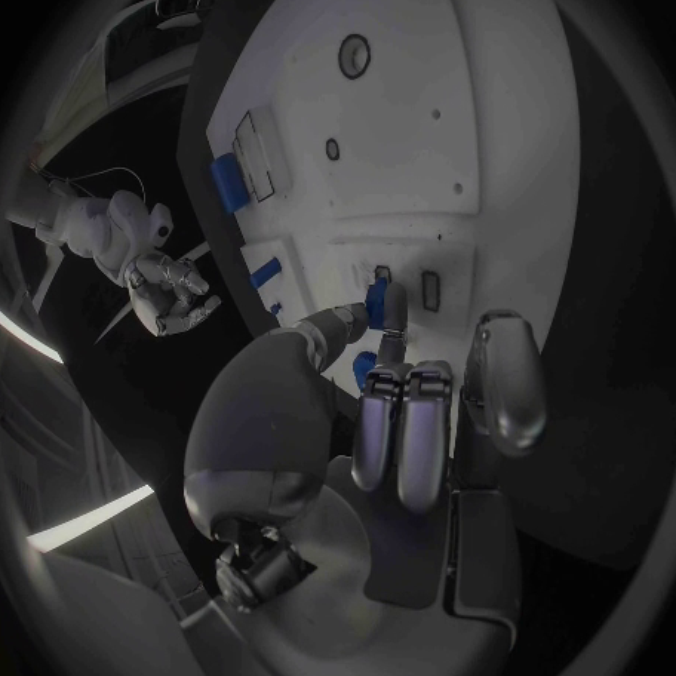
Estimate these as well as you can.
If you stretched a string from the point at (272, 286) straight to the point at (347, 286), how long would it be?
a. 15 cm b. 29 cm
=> a
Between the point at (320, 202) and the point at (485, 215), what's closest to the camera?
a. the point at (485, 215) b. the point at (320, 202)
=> a
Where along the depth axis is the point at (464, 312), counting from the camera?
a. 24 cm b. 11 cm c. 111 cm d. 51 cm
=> b
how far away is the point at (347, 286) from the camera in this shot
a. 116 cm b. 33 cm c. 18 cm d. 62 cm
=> c
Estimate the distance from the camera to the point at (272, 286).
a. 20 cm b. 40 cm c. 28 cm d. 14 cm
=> c
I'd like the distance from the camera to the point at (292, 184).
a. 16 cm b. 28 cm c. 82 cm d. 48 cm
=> a
